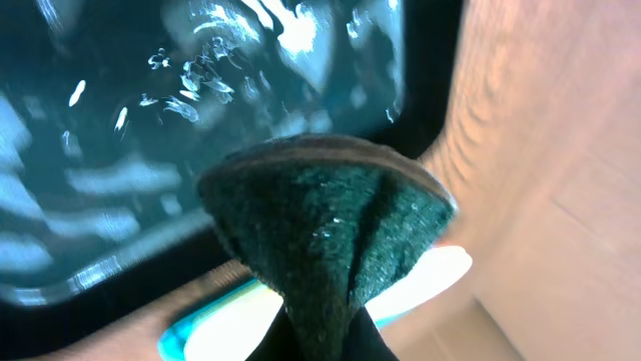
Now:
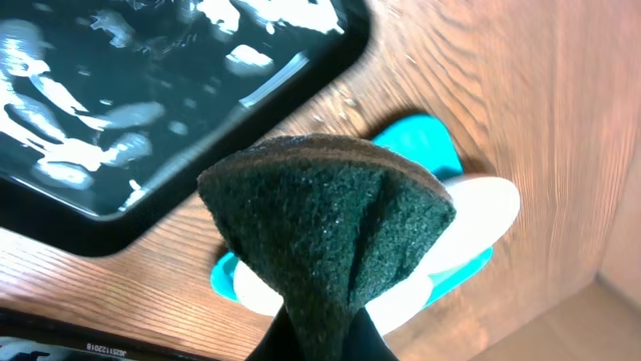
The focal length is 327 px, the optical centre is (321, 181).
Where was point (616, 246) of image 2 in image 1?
[500, 281]
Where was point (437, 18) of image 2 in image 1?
[466, 112]
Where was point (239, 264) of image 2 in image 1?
[202, 329]
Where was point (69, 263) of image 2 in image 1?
out of view
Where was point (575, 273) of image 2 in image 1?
[465, 299]
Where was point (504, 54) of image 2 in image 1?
[497, 145]
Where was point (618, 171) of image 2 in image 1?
[522, 230]
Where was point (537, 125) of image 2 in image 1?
[492, 198]
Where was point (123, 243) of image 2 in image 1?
[75, 338]
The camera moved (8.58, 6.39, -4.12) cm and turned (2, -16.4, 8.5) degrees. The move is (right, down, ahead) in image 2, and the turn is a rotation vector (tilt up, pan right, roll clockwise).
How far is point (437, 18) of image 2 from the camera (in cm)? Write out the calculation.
Match in image 1: (466, 112)
Lens distortion: small
Corrected for the turn = (466, 112) rotated by (-2, 16.4, -8.5) degrees = (582, 80)
Disparity in x = 582 - 437 = 145 px
Pixels from centre = 582 - 321 = 261 px
Depth = (focal length * move right - pixels from centre * move ahead) / disparity = (327 * 8.58 - 261 * (-4.12)) / 145 = (2805.66 - (-1075.32)) / 145 = 3880.98 / 145 = 26.8 cm
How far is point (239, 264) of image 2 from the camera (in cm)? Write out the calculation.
Match in image 1: (202, 329)
Lens distortion: small
Corrected for the turn = (202, 329) rotated by (-2, 16.4, -8.5) degrees = (322, 344)
Disparity in x = 322 - 239 = 83 px
Pixels from centre = 322 - 321 = 1 px
Depth = (focal length * move right - pixels from centre * move ahead) / disparity = (327 * 8.58 - 1 * (-4.12)) / 83 = (2805.66 - (-4.12)) / 83 = 2809.78 / 83 = 33.9 cm
